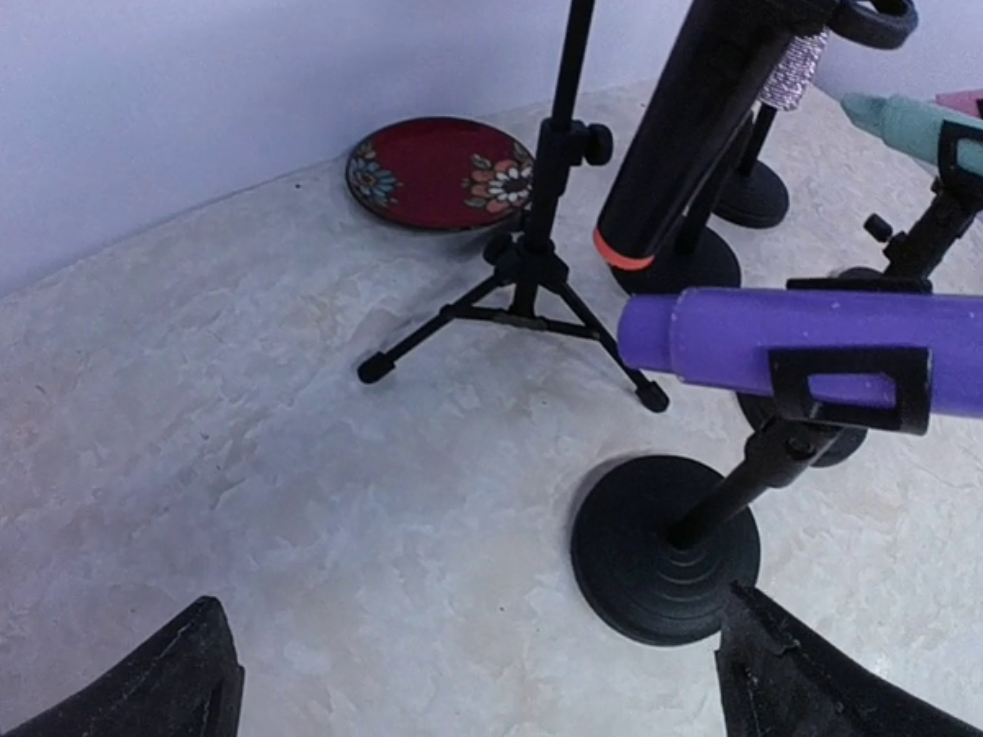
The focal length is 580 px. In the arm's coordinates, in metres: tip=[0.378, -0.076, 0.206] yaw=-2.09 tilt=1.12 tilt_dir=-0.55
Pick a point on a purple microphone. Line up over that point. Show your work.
Purple microphone: at (715, 336)
Going straight down, the gripper lands at: (454, 696)
Offset right in the picture ≈ 0.070 m
Offset up in the picture ≈ 0.079 m
Picture right, in the arm's axes = (cos(yaw), sin(yaw)) = (cos(-2.09), sin(-2.09)) = (-0.496, -0.868)
Picture up, in the arm's axes = (-sin(yaw), cos(yaw)) = (0.868, -0.496)
Move = offset right · picture right + offset up · picture up = 0.070 · (-0.496, -0.868) + 0.079 · (0.868, -0.496) = (0.034, -0.100) m
Target = tip + move = (0.378, -0.076) + (0.034, -0.100) = (0.412, -0.176) m
Distance to move = √(0.034² + (-0.100)²) = 0.106 m
Lined up before the move (within 0.02 m)? 0.106 ≥ 0.02, so no
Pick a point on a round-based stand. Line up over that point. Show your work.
Round-based stand: at (659, 593)
Going straight down, the gripper lands at: (454, 696)
Offset right in the picture ≈ 0.107 m
Offset up in the picture ≈ 0.047 m
Picture right, in the arm's axes = (cos(yaw), sin(yaw)) = (cos(-2.09), sin(-2.09)) = (-0.496, -0.868)
Picture up, in the arm's axes = (-sin(yaw), cos(yaw)) = (0.868, -0.496)
Move = offset right · picture right + offset up · picture up = 0.107 · (-0.496, -0.868) + 0.047 · (0.868, -0.496) = (-0.012, -0.116) m
Target = tip + move = (0.378, -0.076) + (-0.012, -0.116) = (0.366, -0.192) m
Distance to move = √((-0.012)² + (-0.116)²) = 0.117 m
Lined up before the move (within 0.02 m)? 0.117 ≥ 0.02, so no
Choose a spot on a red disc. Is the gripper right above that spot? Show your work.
Red disc: at (426, 172)
Going straight down, the gripper lands at: (454, 696)
Offset right in the picture ≈ -0.023 m
Offset up in the picture ≈ 0.391 m
Picture right, in the arm's axes = (cos(yaw), sin(yaw)) = (cos(-2.09), sin(-2.09)) = (-0.496, -0.868)
Picture up, in the arm's axes = (-sin(yaw), cos(yaw)) = (0.868, -0.496)
Move = offset right · picture right + offset up · picture up = -0.023 · (-0.496, -0.868) + 0.391 · (0.868, -0.496) = (0.351, -0.174) m
Target = tip + move = (0.378, -0.076) + (0.351, -0.174) = (0.729, -0.250) m
Distance to move = √(0.351² + (-0.174)²) = 0.392 m
Lined up (within 0.02 m)? 0.392 ≥ 0.02, so no
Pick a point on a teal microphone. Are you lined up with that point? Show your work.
Teal microphone: at (906, 123)
Going straight down, the gripper lands at: (454, 696)
Offset right in the picture ≈ 0.213 m
Offset up in the picture ≈ 0.192 m
Picture right, in the arm's axes = (cos(yaw), sin(yaw)) = (cos(-2.09), sin(-2.09)) = (-0.496, -0.868)
Picture up, in the arm's axes = (-sin(yaw), cos(yaw)) = (0.868, -0.496)
Move = offset right · picture right + offset up · picture up = 0.213 · (-0.496, -0.868) + 0.192 · (0.868, -0.496) = (0.061, -0.280) m
Target = tip + move = (0.378, -0.076) + (0.061, -0.280) = (0.439, -0.356) m
Distance to move = √(0.061² + (-0.280)²) = 0.287 m
Lined up (within 0.02 m)? 0.287 ≥ 0.02, so no
